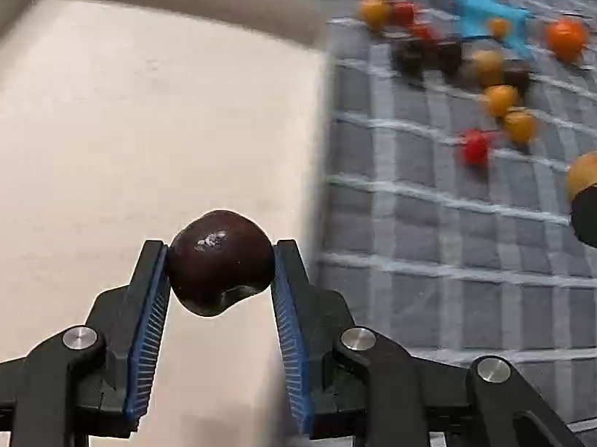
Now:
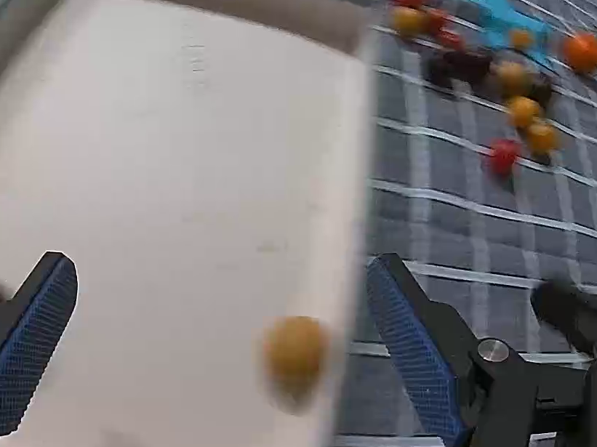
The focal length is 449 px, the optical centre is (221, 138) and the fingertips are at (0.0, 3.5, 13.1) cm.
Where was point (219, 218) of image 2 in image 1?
[169, 215]
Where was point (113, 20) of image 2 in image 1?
[78, 24]
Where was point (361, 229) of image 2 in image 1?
[314, 225]
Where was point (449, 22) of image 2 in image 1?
[420, 13]
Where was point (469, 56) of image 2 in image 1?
[438, 45]
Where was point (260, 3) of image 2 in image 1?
[224, 2]
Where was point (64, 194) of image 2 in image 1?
[21, 195]
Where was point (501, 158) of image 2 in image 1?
[473, 148]
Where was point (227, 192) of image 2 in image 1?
[178, 189]
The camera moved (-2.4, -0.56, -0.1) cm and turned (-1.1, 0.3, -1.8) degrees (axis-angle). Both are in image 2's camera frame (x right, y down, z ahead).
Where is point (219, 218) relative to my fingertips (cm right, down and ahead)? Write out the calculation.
In image 1: (169, 215)
Lens distortion: small
Without the rotation = (169, 215) rotated by (1.1, -0.3, 1.8) degrees = (165, 204)
Parallax in x = 165 - 219 = -54 px
Pixels from centre = 165 - 221 = -56 px
Depth = (focal length * move right - pixels from centre * move ahead) / parallax = (449 * (-2.4) - (-56) * (-0.1)) / (-54) = (-1077.6 - 5.6) / (-54) = -1083.2 / (-54) = 20.1 cm
Right of the camera = (x - centre x) * depth / focal length = (219 - 221) * 20.1 / 449 = -0.1 cm
Down from the camera = (y - centre y) * depth / focal length = (218 - 138) * 20.1 / 449 = 3.6 cm
From the fingertips = (right, down, depth) - fingertips = (-0.1, 3.6, 20.1) - (0.0, 3.5, 13.1) = (-0.1, 0.1, 7.0) cm
Would closing now pinch that exact spot? no
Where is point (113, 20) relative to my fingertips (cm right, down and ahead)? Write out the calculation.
In image 1: (78, 24)
Lens distortion: too large to triangulate
Estimated depth ~ 26.6 cm
Right of the camera ~ -6.6 cm
Down from the camera ~ -7.3 cm
From the fingertips = (right, down, depth) - fingertips = (-6.6, -7.3, 26.6) - (0.0, 3.5, 13.1) = (-6.6, -10.8, 13.5) cm
Would closing now pinch that exact spot? no
